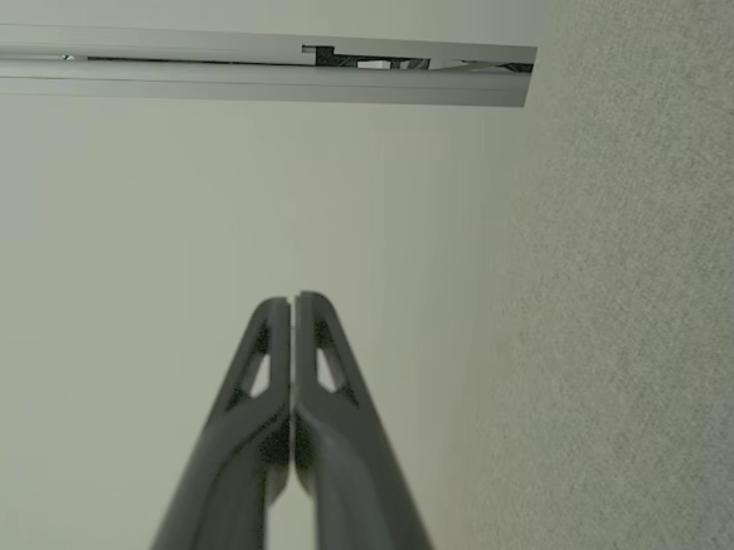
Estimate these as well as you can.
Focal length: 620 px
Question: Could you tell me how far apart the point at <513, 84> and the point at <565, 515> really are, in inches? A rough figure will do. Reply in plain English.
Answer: The point at <513, 84> and the point at <565, 515> sit about 20 in from each other.

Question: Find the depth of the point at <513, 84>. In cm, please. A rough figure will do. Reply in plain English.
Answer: The distance between the lens and the point at <513, 84> is 69 cm.

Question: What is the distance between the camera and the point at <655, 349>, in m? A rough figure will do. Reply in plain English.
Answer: The distance from the camera to the point at <655, 349> is 0.24 m.

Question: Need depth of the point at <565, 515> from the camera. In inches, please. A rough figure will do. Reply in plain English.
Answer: In this image, the depth of the point at <565, 515> is roughly 12 in.

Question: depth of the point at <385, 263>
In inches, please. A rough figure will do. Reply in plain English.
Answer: The z-distance from the camera to the point at <385, 263> is 31 in.

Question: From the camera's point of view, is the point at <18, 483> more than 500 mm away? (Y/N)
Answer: Y

